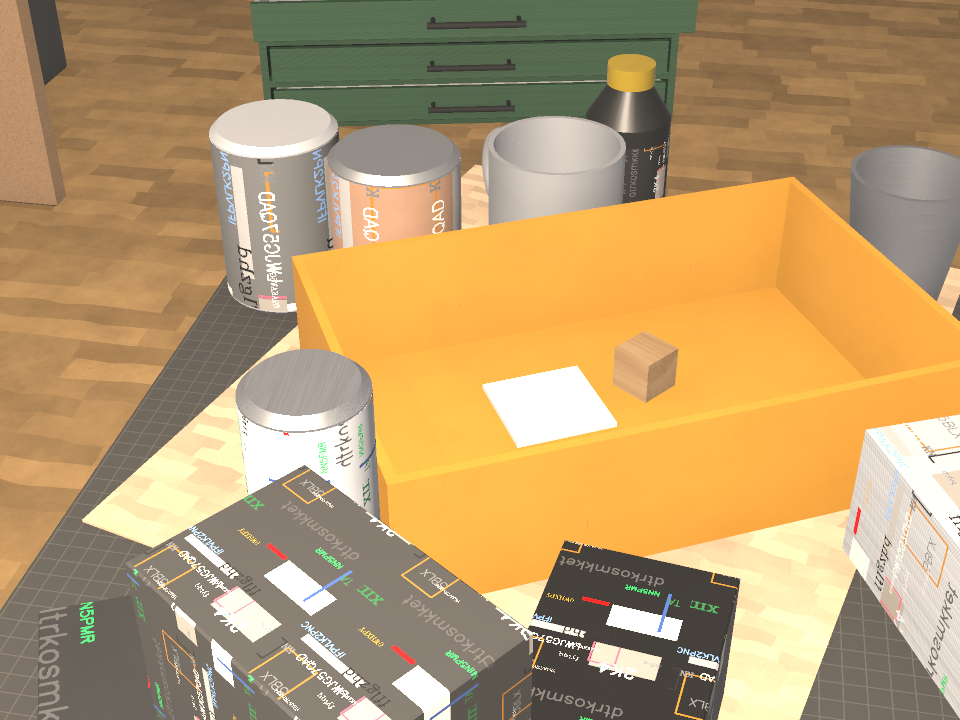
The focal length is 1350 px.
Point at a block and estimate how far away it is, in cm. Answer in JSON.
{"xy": [645, 366], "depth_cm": 71.9}
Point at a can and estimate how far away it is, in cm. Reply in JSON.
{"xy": [271, 195], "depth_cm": 76.1}
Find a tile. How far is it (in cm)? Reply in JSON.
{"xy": [548, 406], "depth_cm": 72.3}
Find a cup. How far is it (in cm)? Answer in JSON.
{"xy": [907, 221], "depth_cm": 75.8}
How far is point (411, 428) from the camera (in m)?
0.712
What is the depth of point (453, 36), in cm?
221.1
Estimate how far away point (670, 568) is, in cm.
53.1
